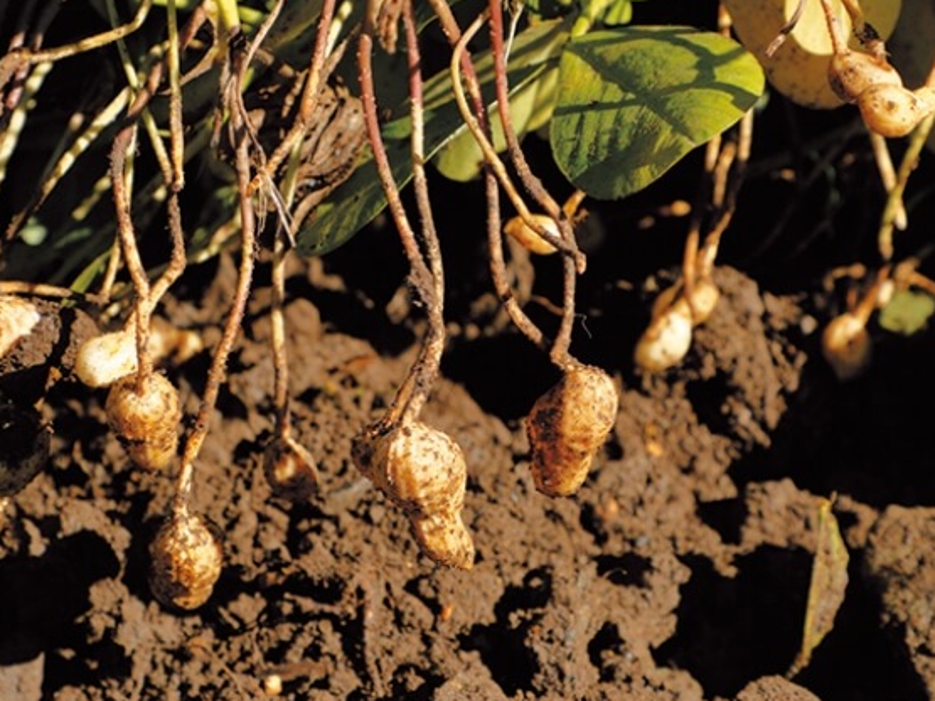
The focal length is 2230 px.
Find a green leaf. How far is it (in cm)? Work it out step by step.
Pixel: (437, 135)
Endpoints: (295, 246), (565, 34)
Size in the image = sqrt((565 - 295)^2 + (246 - 34)^2) = 343 px
Actual size: about 7.1 cm
Depth = focal length * actual size / size in the image = 2230 * 7.1 / 343 = 46.2 cm
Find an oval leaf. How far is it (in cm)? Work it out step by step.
Pixel: (646, 103)
Endpoints: (553, 149), (747, 53)
Size in the image = sqrt((747 - 553)^2 + (149 - 53)^2) = 216 px
Actual size: about 4.3 cm
Depth = focal length * actual size / size in the image = 2230 * 4.3 / 216 = 44.4 cm
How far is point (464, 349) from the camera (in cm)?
53.3
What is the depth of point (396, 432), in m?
0.403
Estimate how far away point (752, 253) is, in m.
0.560
